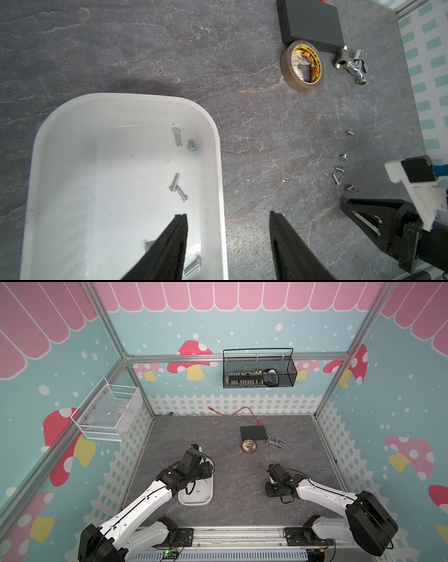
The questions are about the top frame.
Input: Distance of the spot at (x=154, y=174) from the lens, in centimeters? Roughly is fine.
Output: 21 cm
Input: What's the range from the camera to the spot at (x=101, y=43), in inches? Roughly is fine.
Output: 9 in
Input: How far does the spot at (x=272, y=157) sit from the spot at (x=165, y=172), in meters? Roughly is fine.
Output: 0.18 m
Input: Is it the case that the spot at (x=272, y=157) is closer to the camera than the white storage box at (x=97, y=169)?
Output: no
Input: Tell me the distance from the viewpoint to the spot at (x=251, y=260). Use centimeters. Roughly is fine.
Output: 24 cm
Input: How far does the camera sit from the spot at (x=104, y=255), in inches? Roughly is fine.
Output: 7 in
